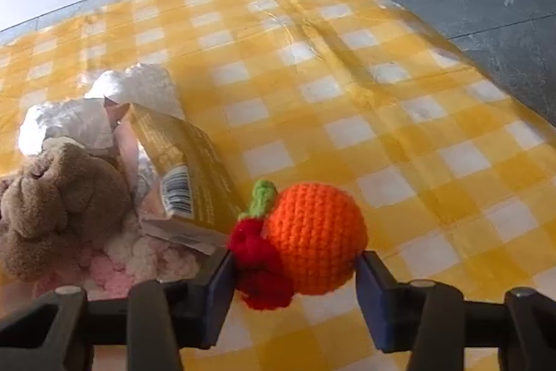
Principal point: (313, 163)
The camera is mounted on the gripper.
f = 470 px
What are the coordinates, in mm, of the brown plush toy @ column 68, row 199 in a camera-centered frame with axes x right, y down, z forward?
Answer: [-111, 23, 205]
where is the crocheted orange ball relative to the camera? answer as x, y, z in mm, using x right, y down, z forward.
Answer: [6, 23, 137]
